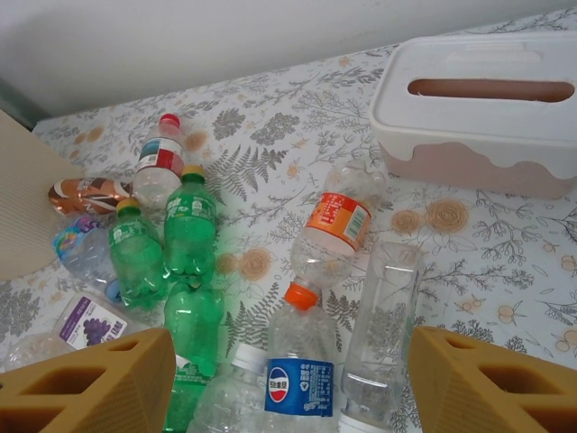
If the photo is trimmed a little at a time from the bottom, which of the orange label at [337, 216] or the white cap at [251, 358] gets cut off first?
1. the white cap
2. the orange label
1

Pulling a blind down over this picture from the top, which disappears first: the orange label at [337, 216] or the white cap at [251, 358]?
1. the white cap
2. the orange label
2

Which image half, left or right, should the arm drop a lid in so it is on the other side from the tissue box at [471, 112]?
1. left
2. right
1

